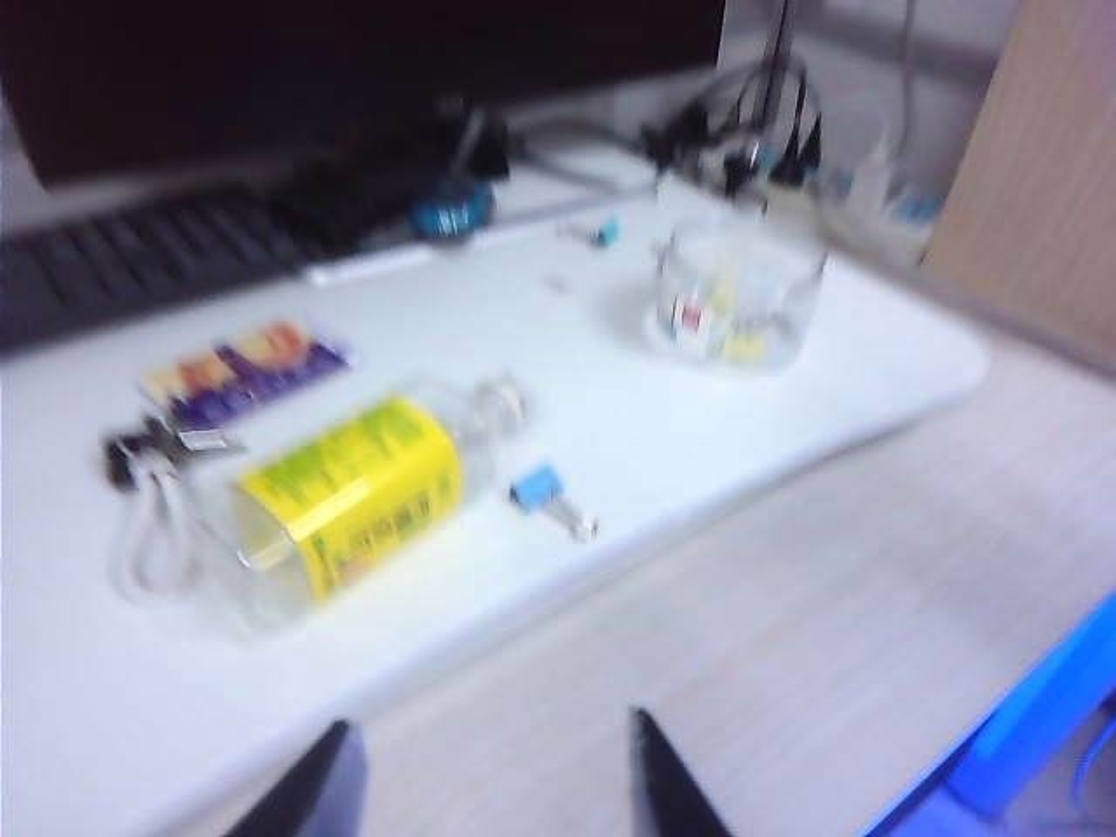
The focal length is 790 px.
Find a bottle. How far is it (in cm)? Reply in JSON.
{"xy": [335, 504], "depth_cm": 32.5}
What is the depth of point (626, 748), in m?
0.367
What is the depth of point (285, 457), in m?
0.340
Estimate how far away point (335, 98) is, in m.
0.543
